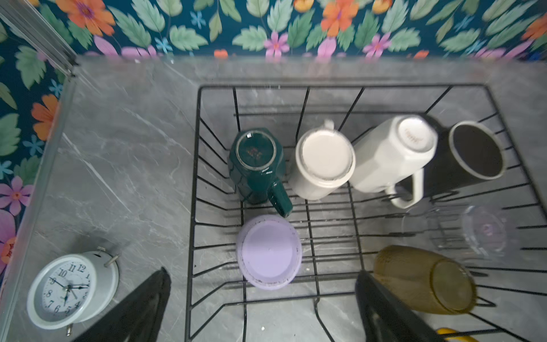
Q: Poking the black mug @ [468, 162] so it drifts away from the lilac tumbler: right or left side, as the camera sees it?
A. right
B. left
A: B
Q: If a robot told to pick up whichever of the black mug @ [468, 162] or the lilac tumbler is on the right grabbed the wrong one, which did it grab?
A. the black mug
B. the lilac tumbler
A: B
